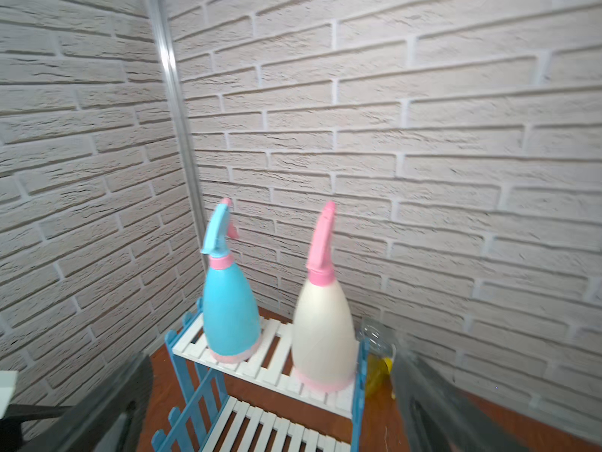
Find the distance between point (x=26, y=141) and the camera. 43.4 centimeters
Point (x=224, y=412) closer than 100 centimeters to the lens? yes
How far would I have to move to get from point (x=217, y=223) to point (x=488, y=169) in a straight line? 47.6 centimeters
